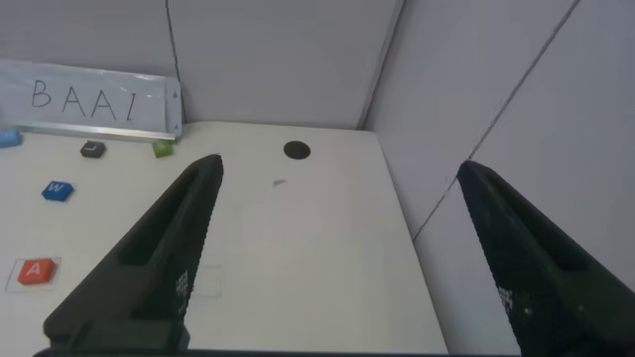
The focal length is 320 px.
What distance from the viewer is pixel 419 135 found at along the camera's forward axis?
60.0 centimetres

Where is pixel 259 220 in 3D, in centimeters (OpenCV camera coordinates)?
(-9.8, 6.8, 57.1)

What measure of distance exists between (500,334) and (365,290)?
0.19 m

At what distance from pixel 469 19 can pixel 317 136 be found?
386 mm

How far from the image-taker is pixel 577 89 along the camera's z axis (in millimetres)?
315

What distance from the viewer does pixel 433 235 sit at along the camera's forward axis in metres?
0.56

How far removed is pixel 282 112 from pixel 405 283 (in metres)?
0.44

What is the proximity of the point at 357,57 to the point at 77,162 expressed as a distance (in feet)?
1.89

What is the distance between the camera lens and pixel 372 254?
1.842 feet

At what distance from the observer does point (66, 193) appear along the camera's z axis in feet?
1.75

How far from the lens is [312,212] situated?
23.66 inches

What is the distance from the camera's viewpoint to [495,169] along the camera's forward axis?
1.384 ft

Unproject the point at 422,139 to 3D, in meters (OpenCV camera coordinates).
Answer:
(0.196, -0.078, 0.589)

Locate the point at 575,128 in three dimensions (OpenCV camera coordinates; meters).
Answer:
(0.259, -0.053, 0.317)

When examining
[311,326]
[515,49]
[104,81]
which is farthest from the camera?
[104,81]

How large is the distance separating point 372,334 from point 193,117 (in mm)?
563

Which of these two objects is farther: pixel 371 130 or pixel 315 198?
pixel 371 130

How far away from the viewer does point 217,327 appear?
44.2 cm

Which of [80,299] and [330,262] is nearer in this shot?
[80,299]

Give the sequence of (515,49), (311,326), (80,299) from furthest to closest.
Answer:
(311,326) > (515,49) > (80,299)

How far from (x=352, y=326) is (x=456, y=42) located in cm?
45.3

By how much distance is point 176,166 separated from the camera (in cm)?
62.2
